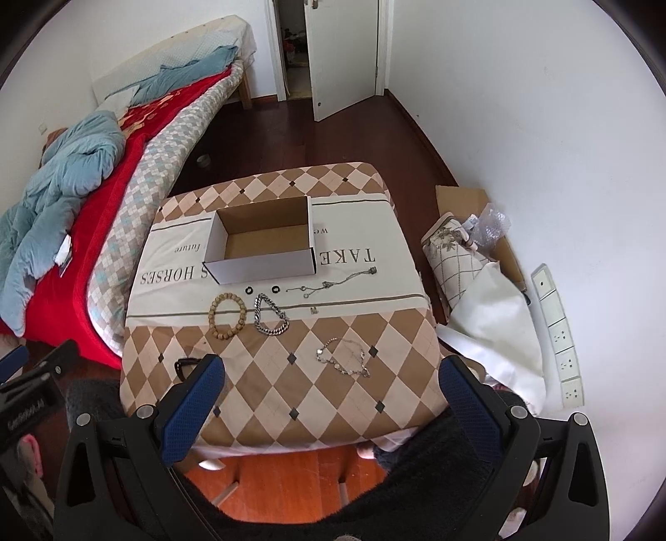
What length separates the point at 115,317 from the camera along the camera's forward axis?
441 mm

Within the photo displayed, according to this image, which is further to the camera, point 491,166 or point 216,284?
point 491,166

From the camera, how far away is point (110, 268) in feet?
1.50

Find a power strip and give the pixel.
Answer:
(560, 333)

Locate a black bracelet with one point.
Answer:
(183, 368)

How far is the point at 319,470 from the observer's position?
24.64 inches

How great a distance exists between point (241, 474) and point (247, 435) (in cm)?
51.6

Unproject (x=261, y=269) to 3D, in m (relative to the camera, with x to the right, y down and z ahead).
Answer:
(-0.113, -0.022, 0.407)

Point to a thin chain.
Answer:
(330, 284)

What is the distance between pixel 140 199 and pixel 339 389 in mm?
738

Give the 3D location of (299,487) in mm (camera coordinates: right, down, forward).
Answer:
(-95, 624, 596)

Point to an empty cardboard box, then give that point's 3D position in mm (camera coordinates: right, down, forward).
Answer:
(267, 246), at (-120, -69, 470)

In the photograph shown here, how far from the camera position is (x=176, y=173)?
717 mm

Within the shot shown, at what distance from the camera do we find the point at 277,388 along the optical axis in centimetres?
34.8

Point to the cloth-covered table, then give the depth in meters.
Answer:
(291, 400), 0.339 meters

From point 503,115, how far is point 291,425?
109.1 cm

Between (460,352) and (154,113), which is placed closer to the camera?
(460,352)

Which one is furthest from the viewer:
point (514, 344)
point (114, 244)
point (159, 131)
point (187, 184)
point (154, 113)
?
point (187, 184)

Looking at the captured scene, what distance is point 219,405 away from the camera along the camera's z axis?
331mm

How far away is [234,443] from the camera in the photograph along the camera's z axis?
30.5cm

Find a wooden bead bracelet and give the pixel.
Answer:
(227, 315)

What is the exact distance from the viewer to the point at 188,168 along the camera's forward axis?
1.39 m

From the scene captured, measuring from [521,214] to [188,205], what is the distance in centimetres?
101.0
